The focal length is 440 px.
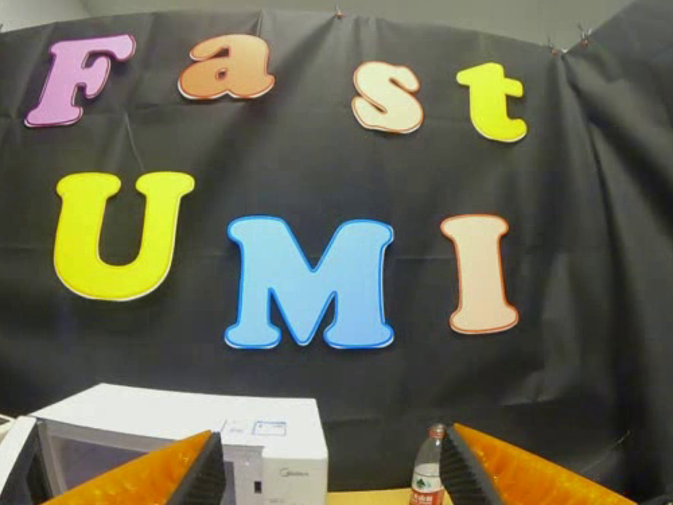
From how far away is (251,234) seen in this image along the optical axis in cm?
87.3

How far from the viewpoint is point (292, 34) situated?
1.008 meters

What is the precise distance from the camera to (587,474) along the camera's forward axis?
77.0 cm

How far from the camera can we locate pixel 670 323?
0.706 metres

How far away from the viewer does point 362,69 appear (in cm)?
100.8

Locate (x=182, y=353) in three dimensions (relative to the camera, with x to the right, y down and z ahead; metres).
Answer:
(-0.306, 0.228, 0.797)

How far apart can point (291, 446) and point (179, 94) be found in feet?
2.906

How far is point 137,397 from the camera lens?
2.098 ft

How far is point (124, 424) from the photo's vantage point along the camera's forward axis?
48.2 centimetres

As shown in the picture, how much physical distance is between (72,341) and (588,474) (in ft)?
3.982

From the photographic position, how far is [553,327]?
0.904 meters

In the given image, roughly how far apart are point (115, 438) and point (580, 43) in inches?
59.35

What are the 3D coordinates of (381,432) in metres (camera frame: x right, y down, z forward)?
(0.095, 0.424, 0.819)

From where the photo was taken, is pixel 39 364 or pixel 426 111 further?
pixel 426 111

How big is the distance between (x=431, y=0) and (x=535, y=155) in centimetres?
160.3

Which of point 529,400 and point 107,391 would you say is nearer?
point 107,391

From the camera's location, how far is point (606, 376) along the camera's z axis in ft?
2.741

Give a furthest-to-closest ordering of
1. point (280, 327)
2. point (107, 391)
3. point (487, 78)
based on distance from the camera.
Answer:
point (487, 78) > point (280, 327) > point (107, 391)

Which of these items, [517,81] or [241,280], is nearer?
[241,280]

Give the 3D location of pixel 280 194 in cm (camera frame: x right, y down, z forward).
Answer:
(-11.8, -14.0, 90.2)

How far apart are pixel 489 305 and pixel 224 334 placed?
0.573m

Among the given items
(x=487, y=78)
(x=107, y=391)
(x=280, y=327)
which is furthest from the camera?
(x=487, y=78)

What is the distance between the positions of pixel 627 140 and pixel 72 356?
1.395 meters
